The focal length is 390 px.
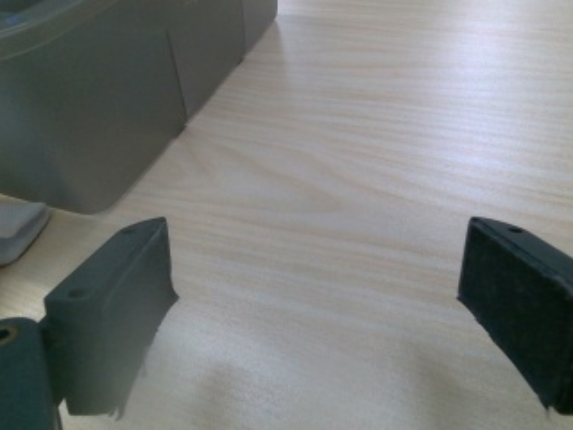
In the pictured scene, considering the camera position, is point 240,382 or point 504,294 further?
point 240,382

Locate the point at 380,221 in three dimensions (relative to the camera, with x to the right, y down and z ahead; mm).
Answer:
(36, 2, 151)

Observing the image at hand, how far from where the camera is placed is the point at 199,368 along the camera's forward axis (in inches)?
4.59

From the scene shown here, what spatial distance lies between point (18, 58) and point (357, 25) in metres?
0.22

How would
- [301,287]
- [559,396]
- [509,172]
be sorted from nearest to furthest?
1. [559,396]
2. [301,287]
3. [509,172]

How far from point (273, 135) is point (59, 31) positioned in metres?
0.10

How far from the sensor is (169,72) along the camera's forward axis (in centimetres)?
17.2

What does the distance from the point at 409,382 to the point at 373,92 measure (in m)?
0.15

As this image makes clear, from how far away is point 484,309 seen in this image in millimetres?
87

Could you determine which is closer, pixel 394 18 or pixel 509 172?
pixel 509 172

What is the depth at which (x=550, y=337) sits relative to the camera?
0.07 metres

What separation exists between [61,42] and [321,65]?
15.3cm

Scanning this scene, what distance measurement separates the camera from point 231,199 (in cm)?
16.3

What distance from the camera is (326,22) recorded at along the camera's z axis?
273mm

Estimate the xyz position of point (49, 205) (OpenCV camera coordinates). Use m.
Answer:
(-0.100, -0.004, 0.162)

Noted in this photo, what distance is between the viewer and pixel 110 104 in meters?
0.14

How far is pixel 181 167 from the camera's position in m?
0.18

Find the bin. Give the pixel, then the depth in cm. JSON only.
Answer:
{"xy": [38, 90], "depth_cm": 11.5}
